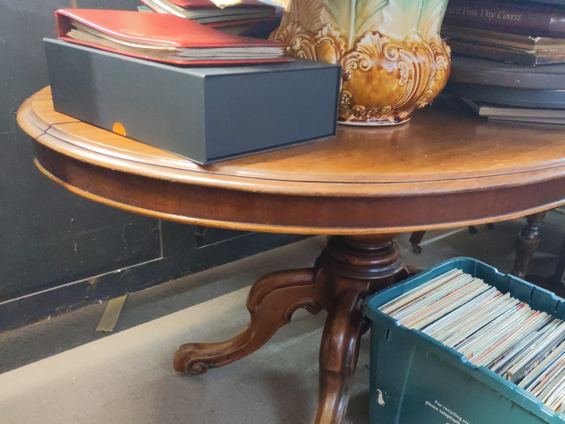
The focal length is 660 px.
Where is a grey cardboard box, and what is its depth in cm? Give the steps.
Pixel: (195, 100)
Edges: (51, 84), (337, 115)
Apparent size = √((337 - 51)² + (115 - 84)²) = 288 px
Physical size ≈ 37.6 cm
Distance = focal length · physical size / apparent size = 660 · 37.6 / 288 = 86.2 cm
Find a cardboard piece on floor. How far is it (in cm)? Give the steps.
Pixel: (111, 314)
Edges: (101, 331), (124, 294)
Apparent size = √((124 - 101)² + (331 - 294)²) = 44 px
Physical size ≈ 11.7 cm
Distance = focal length · physical size / apparent size = 660 · 11.7 / 44 = 175.5 cm
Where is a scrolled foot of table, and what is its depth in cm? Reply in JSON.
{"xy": [331, 392], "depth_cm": 132.8}
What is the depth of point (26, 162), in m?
1.574
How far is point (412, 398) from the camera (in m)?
1.304
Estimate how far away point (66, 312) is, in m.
1.792
